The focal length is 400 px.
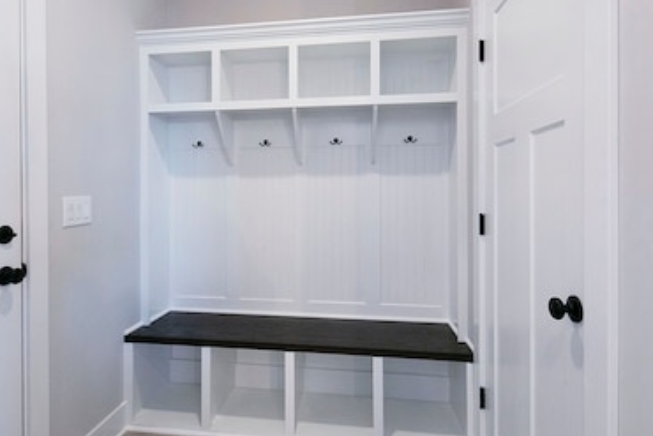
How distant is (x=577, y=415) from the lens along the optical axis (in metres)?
1.05

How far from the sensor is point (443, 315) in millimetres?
2327

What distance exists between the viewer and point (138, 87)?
211 cm

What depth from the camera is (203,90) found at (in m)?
2.35

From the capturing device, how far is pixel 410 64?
225cm

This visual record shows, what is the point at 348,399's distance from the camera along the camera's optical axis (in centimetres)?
238

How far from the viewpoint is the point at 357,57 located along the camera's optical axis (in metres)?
2.27

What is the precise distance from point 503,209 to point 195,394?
77.4 inches

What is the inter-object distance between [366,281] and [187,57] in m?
1.64

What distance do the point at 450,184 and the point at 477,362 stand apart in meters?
0.91

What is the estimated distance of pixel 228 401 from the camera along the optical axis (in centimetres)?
232

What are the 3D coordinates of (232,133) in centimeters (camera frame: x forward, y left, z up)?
(235, 57, 51)

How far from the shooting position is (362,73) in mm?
2279

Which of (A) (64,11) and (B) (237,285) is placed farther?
(B) (237,285)

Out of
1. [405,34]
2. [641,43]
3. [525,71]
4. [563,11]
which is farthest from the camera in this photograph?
[405,34]

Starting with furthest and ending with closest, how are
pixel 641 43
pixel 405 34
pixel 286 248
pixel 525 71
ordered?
pixel 286 248, pixel 405 34, pixel 525 71, pixel 641 43

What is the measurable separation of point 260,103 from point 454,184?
113 cm

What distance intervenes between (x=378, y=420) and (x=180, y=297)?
130 cm

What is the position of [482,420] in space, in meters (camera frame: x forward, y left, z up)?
(1.83, -0.65, -0.85)

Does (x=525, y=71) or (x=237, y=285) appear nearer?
(x=525, y=71)

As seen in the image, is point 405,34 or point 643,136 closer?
point 643,136

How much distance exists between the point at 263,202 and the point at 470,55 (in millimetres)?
1332

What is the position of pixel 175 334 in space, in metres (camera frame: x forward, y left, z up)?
(2.04, 0.78, -0.58)
